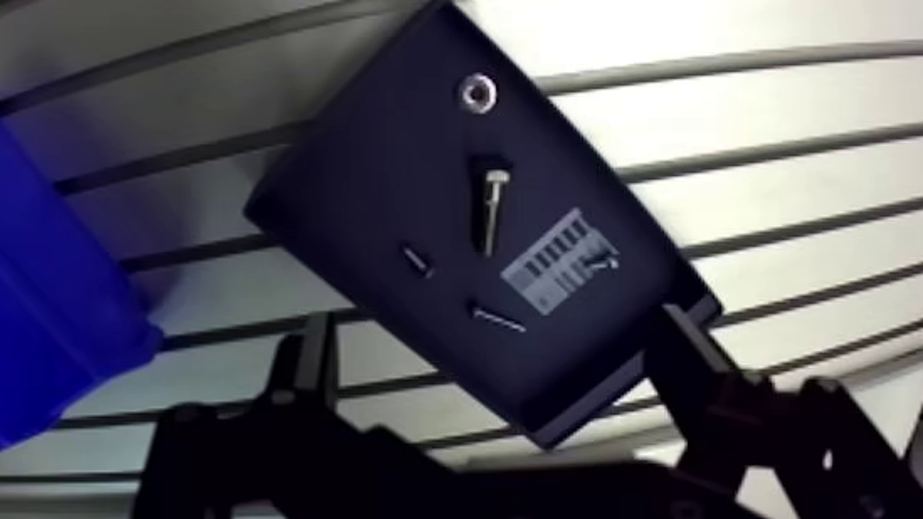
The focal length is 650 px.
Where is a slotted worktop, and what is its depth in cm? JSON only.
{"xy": [799, 148], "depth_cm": 29.2}
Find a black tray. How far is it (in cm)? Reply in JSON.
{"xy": [379, 148], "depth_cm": 28.9}
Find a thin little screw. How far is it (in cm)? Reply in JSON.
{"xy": [495, 318], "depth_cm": 32.0}
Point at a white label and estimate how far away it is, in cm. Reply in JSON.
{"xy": [560, 277], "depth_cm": 31.4}
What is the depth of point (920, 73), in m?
0.263
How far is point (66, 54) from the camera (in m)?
0.271
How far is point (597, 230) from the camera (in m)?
0.303
